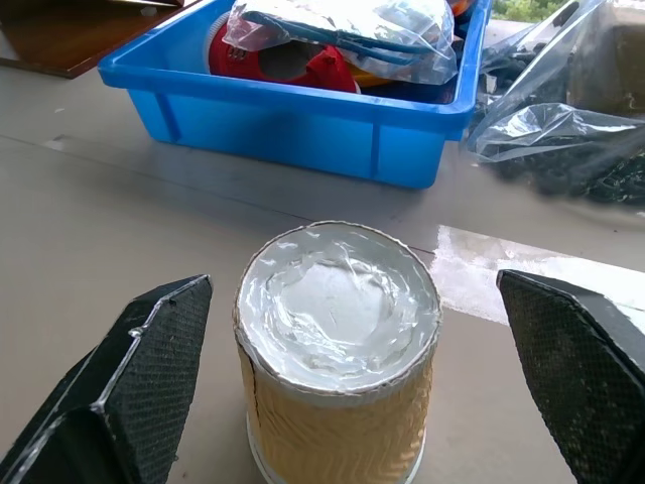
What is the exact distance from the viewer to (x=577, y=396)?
0.227ft

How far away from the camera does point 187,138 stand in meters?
0.285

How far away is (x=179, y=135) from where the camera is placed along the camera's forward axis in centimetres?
28.5

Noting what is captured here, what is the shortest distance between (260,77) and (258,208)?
0.087 meters

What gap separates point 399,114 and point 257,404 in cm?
15.9

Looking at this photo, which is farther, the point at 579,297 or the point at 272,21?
the point at 272,21

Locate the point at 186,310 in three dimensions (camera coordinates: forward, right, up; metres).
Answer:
(0.086, -0.028, -0.015)

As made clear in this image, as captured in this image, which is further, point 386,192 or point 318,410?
point 386,192

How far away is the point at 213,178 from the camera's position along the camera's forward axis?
27.3 cm

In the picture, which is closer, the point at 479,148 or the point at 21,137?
the point at 479,148

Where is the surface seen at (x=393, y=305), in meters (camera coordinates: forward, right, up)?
(0.103, 0.020, -0.016)

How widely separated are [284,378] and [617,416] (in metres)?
0.061

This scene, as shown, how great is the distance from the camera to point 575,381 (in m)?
0.070

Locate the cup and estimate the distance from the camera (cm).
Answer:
(339, 354), 9.4 cm

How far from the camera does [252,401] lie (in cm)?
11.1

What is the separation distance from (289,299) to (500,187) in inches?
7.95

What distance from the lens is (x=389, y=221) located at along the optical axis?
23.9 cm

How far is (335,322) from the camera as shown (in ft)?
0.330
